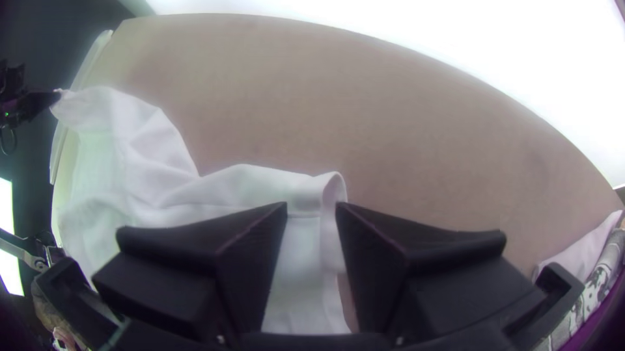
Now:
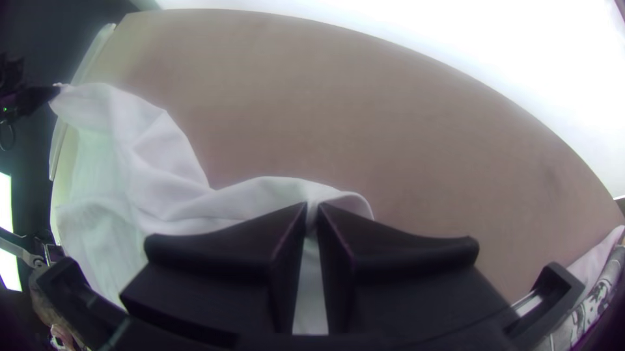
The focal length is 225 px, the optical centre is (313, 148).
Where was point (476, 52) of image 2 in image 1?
[454, 42]
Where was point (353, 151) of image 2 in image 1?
[331, 137]
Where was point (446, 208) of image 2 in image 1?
[426, 191]
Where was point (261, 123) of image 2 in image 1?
[247, 115]
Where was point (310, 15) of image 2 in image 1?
[294, 15]
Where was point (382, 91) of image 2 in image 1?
[360, 81]
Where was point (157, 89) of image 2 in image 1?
[153, 89]
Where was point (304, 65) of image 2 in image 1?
[287, 61]
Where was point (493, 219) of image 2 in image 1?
[476, 202]
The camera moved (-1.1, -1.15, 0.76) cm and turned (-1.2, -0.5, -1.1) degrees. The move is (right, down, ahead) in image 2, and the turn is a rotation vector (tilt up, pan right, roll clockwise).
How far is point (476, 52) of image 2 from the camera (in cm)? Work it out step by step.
Same point in image 1: (454, 42)
Lens distortion: too large to triangulate
Depth ≈ 13.1 cm
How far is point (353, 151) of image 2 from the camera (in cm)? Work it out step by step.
Same point in image 1: (331, 137)
Lens distortion: small
Without the rotation = (331, 137) rotated by (1.2, 0.5, 1.1) degrees = (333, 133)
Disparity in x = 333 - 353 = -20 px
Pixels from centre = 333 - 313 = 20 px
Depth = (focal length * move right - pixels from centre * move ahead) / disparity = (225 * (-1.1) - 20 * 0.76) / (-20) = (-247.5 - 15.2) / (-20) = -262.7 / (-20) = 13.1 cm
